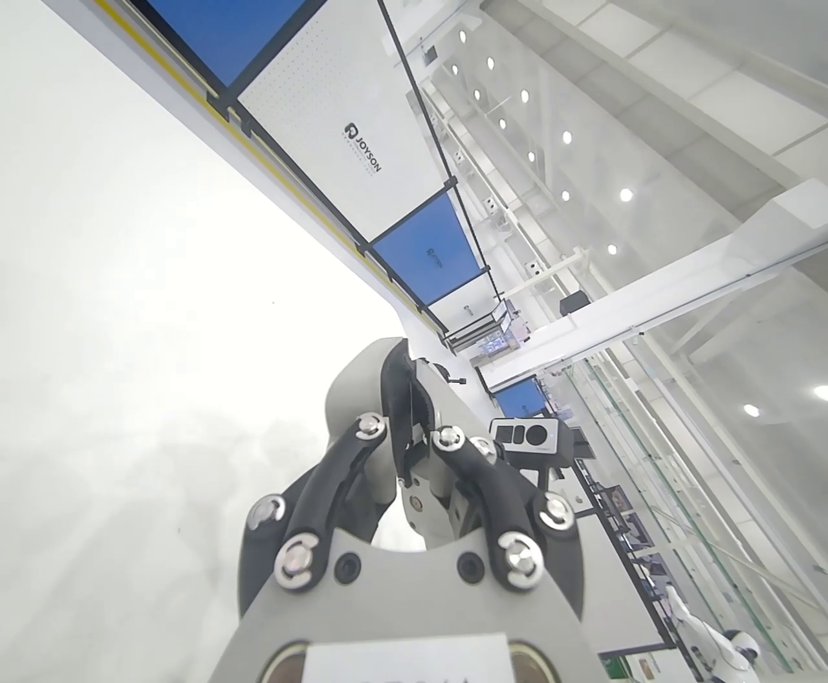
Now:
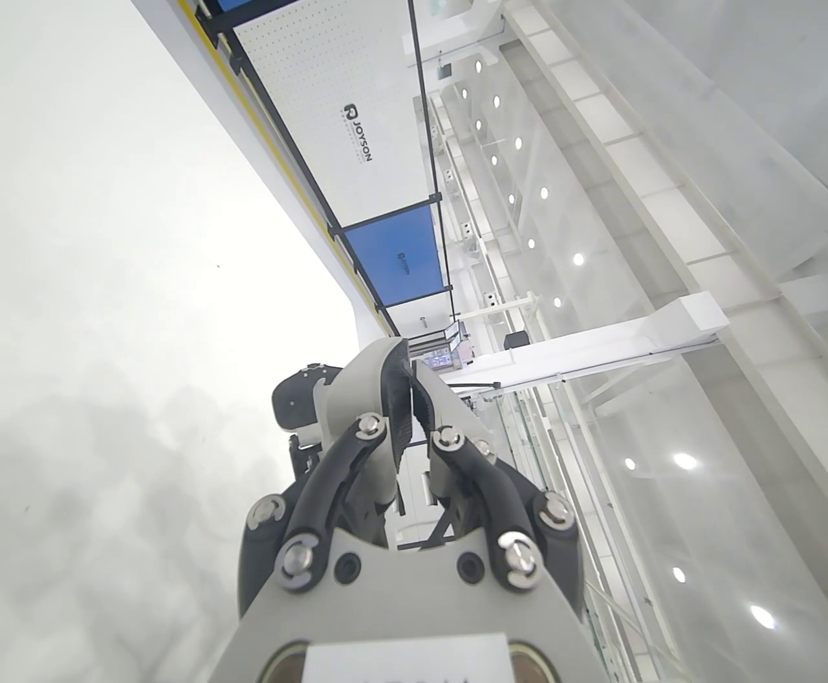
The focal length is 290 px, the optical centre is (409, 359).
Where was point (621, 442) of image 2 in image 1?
[734, 387]
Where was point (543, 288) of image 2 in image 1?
[591, 239]
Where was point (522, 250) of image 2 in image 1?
[557, 206]
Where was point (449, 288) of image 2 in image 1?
[486, 269]
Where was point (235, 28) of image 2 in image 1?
[239, 97]
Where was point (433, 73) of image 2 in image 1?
[419, 62]
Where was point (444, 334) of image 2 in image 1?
[492, 317]
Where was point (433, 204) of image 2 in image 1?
[450, 190]
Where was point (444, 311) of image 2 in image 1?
[487, 294]
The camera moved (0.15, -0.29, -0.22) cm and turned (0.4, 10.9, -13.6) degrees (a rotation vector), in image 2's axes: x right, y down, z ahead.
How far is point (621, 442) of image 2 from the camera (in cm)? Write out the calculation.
Match in image 1: (734, 387)
Lens distortion: small
Corrected for the turn = (734, 387) rotated by (-0.4, -10.9, 13.6) degrees = (619, 442)
Disparity in x = 619 − 621 = -2 px, too small to triangulate
Depth ≈ 452.8 cm
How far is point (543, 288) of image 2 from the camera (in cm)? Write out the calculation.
Match in image 1: (591, 239)
Lens distortion: small
Corrected for the turn = (591, 239) rotated by (-0.4, -10.9, 13.6) degrees = (541, 288)
Disparity in x = 541 − 543 = -2 px, too small to triangulate
Depth ≈ 568.1 cm
